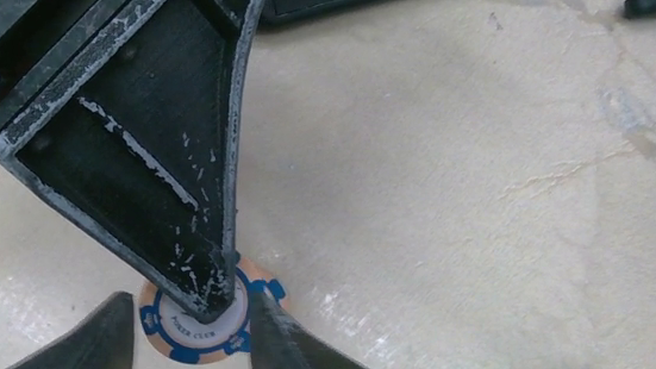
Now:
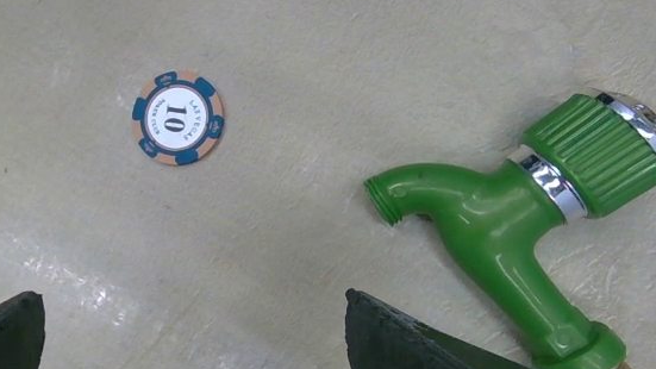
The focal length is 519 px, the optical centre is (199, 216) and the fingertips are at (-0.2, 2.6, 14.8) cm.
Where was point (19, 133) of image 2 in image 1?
[94, 278]
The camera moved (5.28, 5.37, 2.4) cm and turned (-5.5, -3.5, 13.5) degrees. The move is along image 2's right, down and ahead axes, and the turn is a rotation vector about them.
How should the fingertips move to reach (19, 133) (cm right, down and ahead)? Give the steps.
Match in image 1: (94, 278)
Lens distortion: small
With the camera's turn undone = (94, 278) rotated by (5.5, 3.5, -13.5) degrees = (138, 247)
Shift in x = 138 - 19 = 119 px
Pixels from centre = 138 - 199 = -61 px
Depth = (focal length * move right - pixels from centre * move ahead) / shift = (519 * 5.28 - (-61) * 2.4) / 119 = (2740.32 - (-146.4)) / 119 = 2886.72 / 119 = 24.3 cm
Right of the camera = (x - centre x) * depth / focal length = (19 - 199) * 24.3 / 519 = -8.4 cm
Down from the camera = (y - centre y) * depth / focal length = (133 - 216) * 24.3 / 519 = -3.9 cm
From the fingertips = (right, down, depth) - fingertips = (-8.4, -3.9, 24.3) - (-0.2, 2.6, 14.8) = (-8.2, -6.5, 9.5) cm
Between the fingers? no
